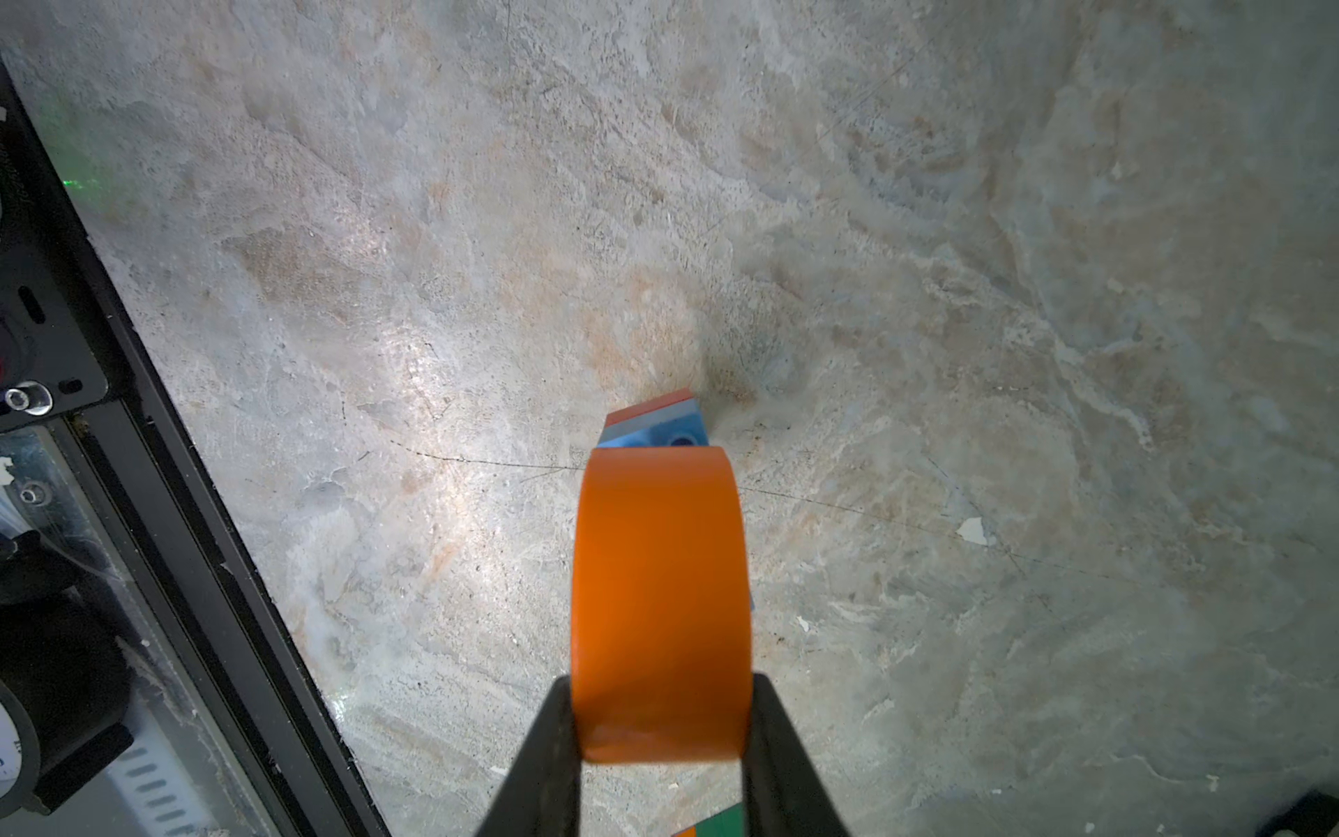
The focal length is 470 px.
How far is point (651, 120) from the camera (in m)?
0.223
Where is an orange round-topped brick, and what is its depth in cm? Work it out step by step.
Location: (662, 643)
Edges: (572, 605), (749, 603)
Size in pixels = sqrt((749 - 572)^2 + (605 - 603)^2) = 177 px
Physical size: about 3.0 cm
Distance from the camera = focal length * physical size / size in pixels = 470 * 3.0 / 177 = 8.0 cm
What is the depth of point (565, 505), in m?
0.260
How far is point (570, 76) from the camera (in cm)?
21.7
